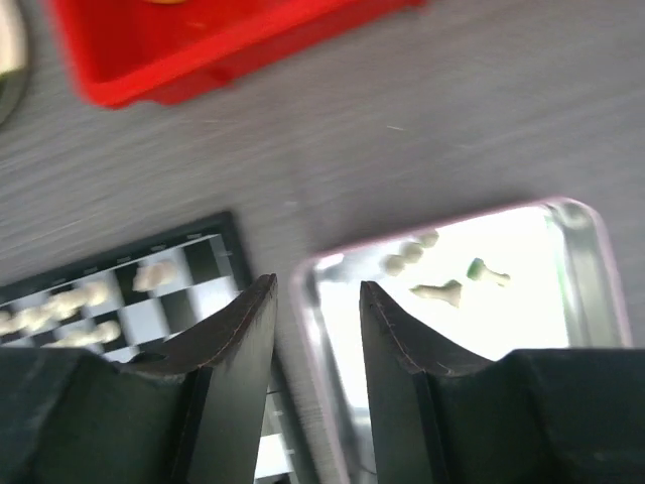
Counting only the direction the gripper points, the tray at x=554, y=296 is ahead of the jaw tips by 2.6 inches.
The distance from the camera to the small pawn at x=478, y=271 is 11.1 inches.
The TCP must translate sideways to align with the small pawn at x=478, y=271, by 4.4 inches right.
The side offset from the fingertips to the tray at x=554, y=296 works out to 6.5 inches right.
